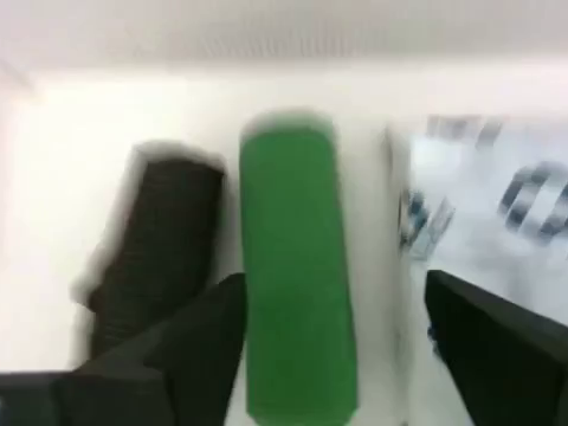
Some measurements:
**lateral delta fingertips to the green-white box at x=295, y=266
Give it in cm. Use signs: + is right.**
-1.1

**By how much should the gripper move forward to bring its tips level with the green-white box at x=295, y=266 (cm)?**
1.4

